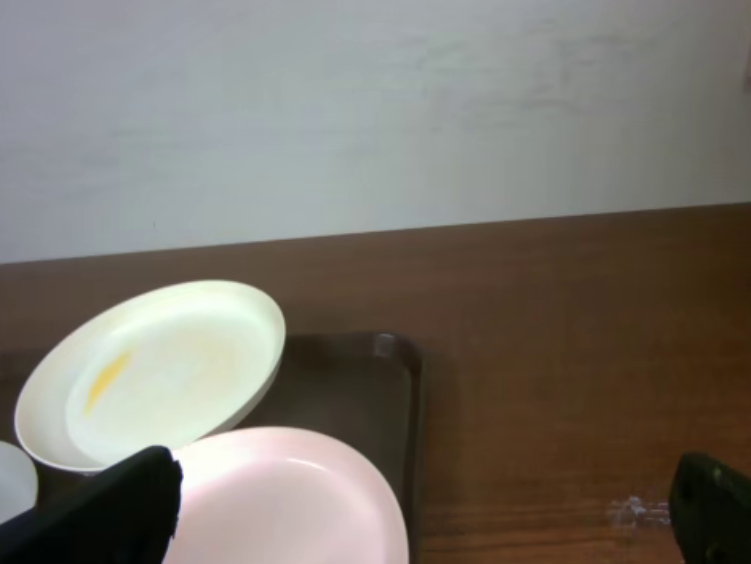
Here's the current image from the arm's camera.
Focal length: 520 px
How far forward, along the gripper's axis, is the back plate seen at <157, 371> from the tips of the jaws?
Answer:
10.5 inches.
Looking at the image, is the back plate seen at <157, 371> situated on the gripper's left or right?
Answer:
Left.
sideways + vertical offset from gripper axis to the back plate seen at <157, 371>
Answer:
8.2 inches to the left, 6.2 inches down.
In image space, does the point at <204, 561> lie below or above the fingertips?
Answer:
Below.
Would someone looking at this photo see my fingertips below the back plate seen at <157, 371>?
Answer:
Yes.
